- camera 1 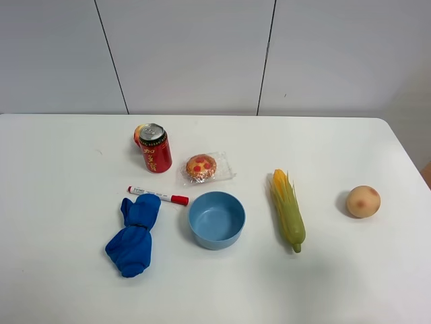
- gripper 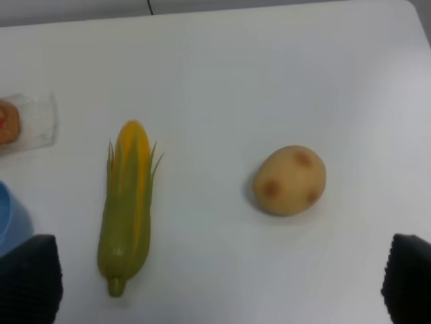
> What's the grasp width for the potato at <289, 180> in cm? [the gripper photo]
7.7 centimetres
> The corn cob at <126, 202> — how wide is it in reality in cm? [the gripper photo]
4.6 centimetres
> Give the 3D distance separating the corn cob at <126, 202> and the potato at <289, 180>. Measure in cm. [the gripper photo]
16.1 centimetres
